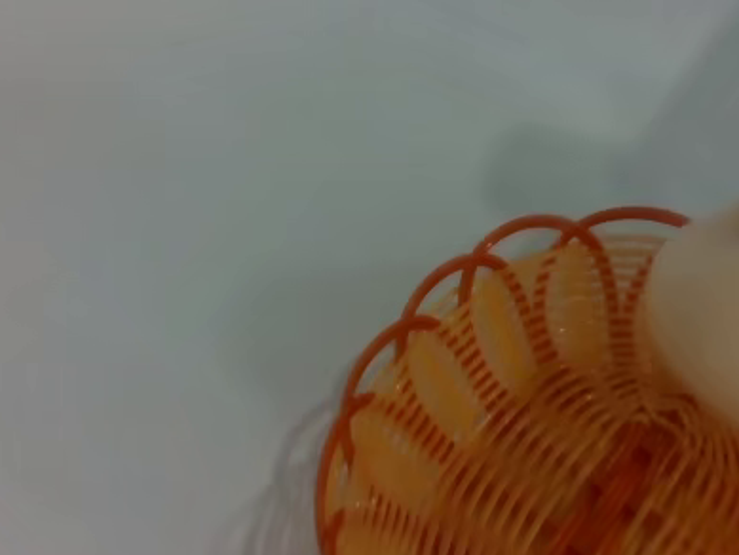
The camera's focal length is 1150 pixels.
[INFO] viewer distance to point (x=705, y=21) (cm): 48.0
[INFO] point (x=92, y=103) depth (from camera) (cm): 42.0
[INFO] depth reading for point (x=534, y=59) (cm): 45.3
